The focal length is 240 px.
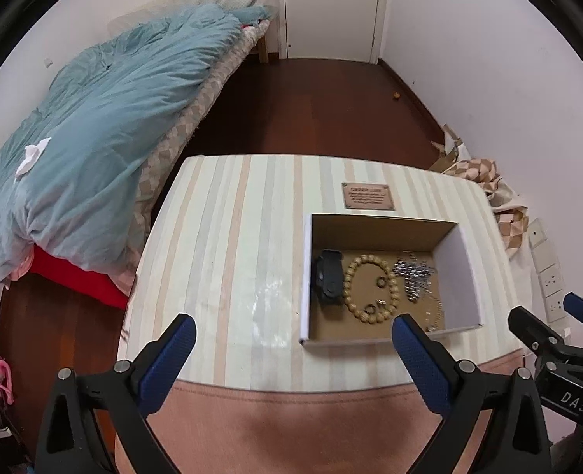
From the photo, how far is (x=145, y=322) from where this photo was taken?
24.4cm

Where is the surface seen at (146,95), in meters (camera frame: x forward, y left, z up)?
(0.336, 0.276, 0.273)

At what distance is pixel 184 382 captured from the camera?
0.210 m

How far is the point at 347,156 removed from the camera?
3.399ft

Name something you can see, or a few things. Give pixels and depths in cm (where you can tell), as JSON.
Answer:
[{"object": "wristband", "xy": [328, 278], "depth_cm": 21.5}, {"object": "bead bracelet", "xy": [373, 289]}, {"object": "silver chain", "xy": [414, 277]}]

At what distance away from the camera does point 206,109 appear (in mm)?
570

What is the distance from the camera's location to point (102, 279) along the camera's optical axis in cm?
35.4

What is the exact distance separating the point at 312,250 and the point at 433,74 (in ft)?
4.889

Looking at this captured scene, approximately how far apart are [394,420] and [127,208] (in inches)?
18.22

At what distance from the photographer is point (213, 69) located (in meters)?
0.619

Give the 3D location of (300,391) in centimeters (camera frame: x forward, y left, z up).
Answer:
(20.9, -0.9, -15.8)

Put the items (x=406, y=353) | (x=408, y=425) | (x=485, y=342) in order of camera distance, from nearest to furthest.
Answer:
(x=406, y=353) → (x=408, y=425) → (x=485, y=342)

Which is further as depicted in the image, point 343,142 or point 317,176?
point 343,142

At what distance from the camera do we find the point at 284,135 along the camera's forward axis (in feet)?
3.686

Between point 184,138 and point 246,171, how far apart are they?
0.833ft

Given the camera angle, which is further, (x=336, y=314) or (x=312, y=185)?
(x=312, y=185)

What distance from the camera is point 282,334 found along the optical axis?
0.791 feet

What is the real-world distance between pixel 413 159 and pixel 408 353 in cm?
119.1
